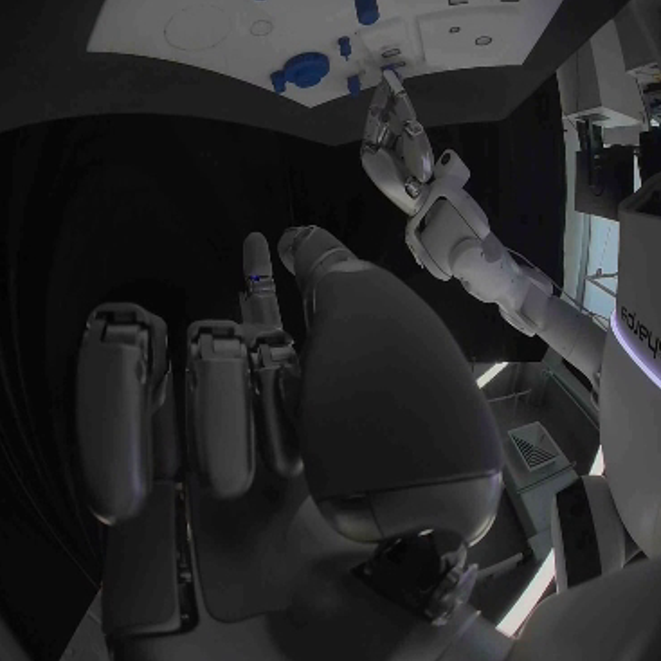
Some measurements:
depth from camera for pixel (235, 51)
A rough figure will do. Reply in plain English. Answer: About 17 cm from the camera.
Distance, pixel (191, 67) to pixel (371, 44)? A rough figure will do. Reply in plain English. Answer: My estimate is 21 cm.
camera to pixel (211, 63) distance pls
A rough figure will do. Reply in plain English. Answer: I'd say 18 cm.
Can you tell how far pixel (195, 107) is from the camera? A rough figure will do. Reply in plain English. Answer: I'd say 27 cm.
Along the viewing direction, how far away is pixel (191, 67)? A rough figure will do. Reply in plain English. Answer: Its depth is about 18 cm.
How far back from pixel (371, 44) is pixel (244, 87) along the optical axis? A rough figure will do. Reply in plain English. Answer: Just about 6 cm.
